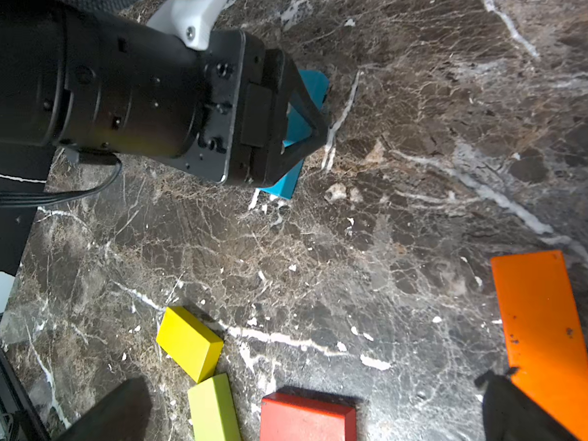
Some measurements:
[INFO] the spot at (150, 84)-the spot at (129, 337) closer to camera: spot at (150, 84)
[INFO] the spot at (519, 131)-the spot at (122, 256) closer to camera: spot at (519, 131)
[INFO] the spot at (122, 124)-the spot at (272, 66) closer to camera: spot at (122, 124)
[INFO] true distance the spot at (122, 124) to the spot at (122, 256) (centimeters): 26.5
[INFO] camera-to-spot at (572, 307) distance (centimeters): 13.8
